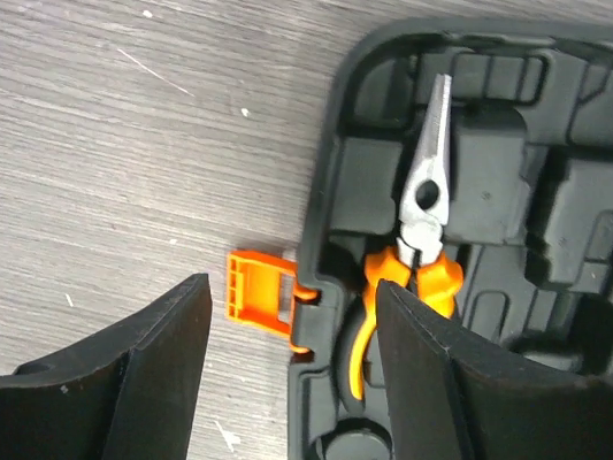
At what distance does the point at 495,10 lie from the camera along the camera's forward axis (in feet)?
0.595

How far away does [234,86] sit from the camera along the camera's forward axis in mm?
195

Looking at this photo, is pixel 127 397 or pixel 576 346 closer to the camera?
pixel 127 397

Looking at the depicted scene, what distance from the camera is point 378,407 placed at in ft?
0.773

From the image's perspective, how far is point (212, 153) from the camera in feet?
0.675

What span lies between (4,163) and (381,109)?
0.178 meters

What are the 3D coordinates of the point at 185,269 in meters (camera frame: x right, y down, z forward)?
(-0.061, 0.020, 0.227)

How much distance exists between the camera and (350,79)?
16.2cm

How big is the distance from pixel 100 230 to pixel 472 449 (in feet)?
0.668

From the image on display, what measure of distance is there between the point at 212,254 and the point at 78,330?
0.297ft

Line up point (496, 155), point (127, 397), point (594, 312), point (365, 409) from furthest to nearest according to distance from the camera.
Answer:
point (365, 409) > point (594, 312) > point (496, 155) > point (127, 397)

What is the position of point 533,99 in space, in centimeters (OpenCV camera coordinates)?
(9.2, -5.3, 18.4)

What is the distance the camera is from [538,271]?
0.197m

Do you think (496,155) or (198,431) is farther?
(198,431)

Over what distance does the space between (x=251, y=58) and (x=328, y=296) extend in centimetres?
10.6

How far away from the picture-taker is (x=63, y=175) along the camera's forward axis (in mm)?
212

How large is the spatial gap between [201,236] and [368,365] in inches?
4.01

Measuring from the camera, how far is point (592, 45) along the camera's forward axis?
0.514 ft

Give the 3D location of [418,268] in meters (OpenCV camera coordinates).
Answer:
(0.046, 0.016, 0.186)

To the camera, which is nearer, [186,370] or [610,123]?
[186,370]

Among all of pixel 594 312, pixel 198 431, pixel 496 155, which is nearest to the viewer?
pixel 496 155

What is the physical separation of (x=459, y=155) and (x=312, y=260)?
0.231 feet

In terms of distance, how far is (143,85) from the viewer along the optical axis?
196mm
